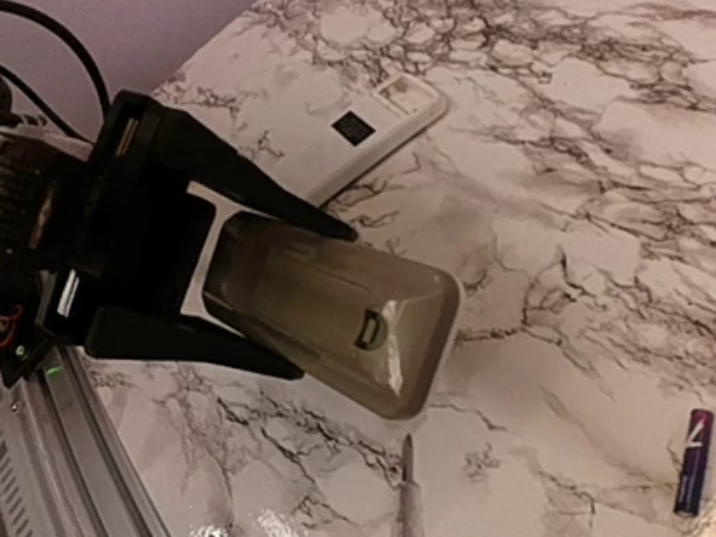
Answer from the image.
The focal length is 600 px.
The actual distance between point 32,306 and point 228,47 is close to 0.332 metres.
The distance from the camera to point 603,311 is 0.262 metres.
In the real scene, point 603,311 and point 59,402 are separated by 0.375 metres, point to point.
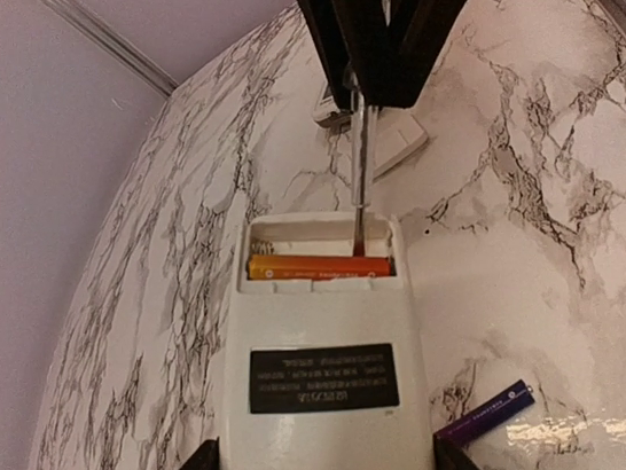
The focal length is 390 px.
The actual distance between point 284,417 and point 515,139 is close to 0.168 metres.
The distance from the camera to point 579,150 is 0.147 metres.
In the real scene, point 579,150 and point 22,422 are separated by 0.727 metres, point to point.
